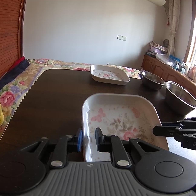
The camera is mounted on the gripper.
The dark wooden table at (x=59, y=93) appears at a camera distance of 299 millimeters.
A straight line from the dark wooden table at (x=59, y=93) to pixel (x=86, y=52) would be 1906 millimeters long.
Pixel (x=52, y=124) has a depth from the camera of 207 millimeters.
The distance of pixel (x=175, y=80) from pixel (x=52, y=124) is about 1743 millimeters.
